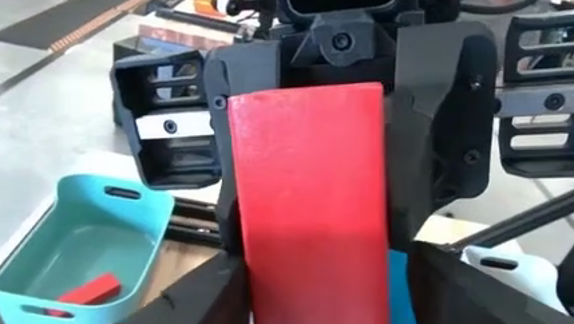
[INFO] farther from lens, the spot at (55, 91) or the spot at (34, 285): spot at (55, 91)
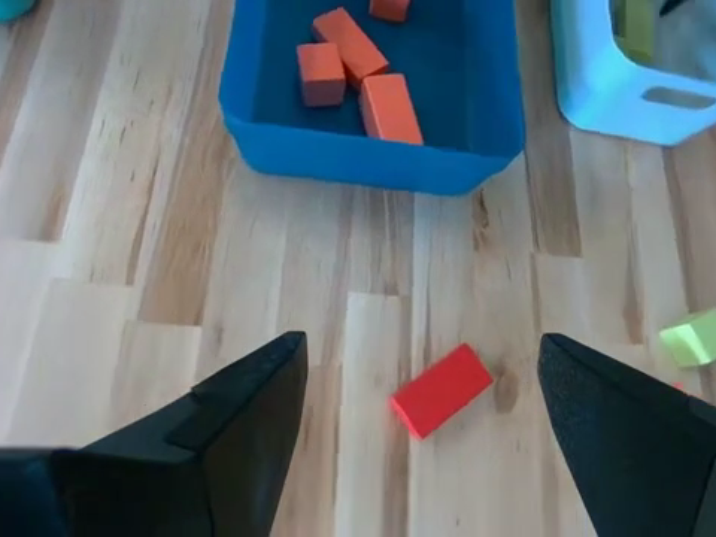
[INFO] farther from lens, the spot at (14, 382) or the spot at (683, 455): spot at (14, 382)
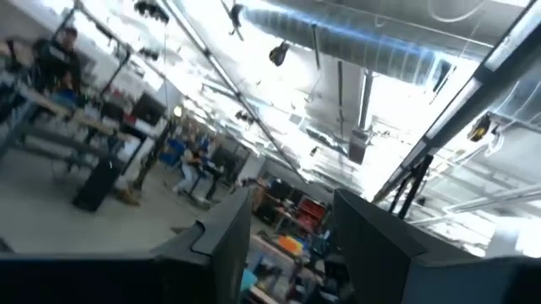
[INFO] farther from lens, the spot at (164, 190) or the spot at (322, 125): spot at (164, 190)
